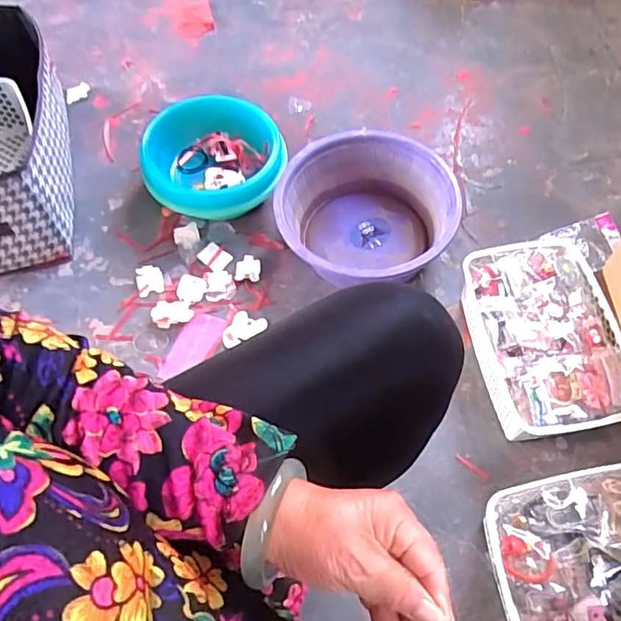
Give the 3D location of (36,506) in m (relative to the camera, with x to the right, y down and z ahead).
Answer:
(-0.102, 0.074, 0.213)

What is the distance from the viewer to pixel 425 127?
1.085m

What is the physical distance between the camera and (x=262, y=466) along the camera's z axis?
323 millimetres

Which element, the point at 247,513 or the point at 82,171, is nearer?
the point at 247,513

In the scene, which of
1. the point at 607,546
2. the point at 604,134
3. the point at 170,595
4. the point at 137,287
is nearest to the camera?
the point at 170,595

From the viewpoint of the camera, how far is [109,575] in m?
0.212

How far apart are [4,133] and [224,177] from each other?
0.485 meters

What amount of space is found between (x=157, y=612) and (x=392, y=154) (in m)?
0.852

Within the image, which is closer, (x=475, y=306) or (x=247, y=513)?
(x=247, y=513)

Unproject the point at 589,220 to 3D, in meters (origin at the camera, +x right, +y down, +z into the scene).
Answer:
(0.493, -0.157, 0.941)

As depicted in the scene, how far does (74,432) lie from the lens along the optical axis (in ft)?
1.047

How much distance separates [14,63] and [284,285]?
26.32 inches

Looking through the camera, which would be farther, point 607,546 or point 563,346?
point 563,346

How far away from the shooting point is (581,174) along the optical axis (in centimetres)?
102.8

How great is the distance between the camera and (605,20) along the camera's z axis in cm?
123.3

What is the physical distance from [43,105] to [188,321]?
0.442 metres

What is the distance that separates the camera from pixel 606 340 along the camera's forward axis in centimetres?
76.1

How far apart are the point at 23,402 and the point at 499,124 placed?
1.033m

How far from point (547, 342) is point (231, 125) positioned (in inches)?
26.08

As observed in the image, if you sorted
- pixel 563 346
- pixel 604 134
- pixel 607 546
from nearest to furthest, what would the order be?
pixel 607 546 < pixel 563 346 < pixel 604 134

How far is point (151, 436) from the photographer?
323 mm

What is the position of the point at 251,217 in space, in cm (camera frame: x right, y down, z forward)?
(-10.1, -16.4, 101.4)

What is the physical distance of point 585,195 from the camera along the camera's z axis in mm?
1005
